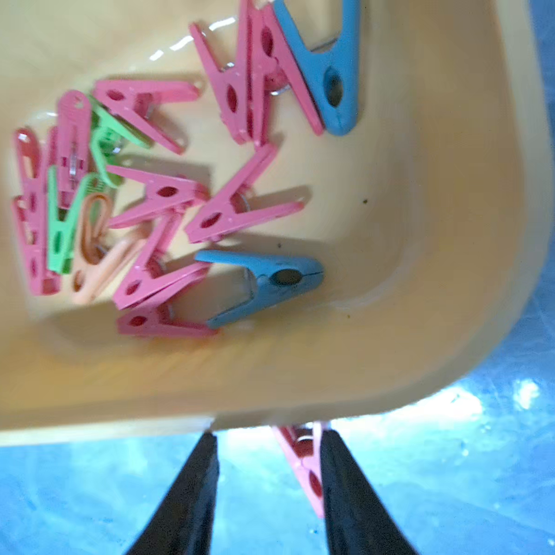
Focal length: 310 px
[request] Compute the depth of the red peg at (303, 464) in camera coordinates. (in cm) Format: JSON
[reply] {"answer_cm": 13.7}
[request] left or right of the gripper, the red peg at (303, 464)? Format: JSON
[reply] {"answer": "right"}
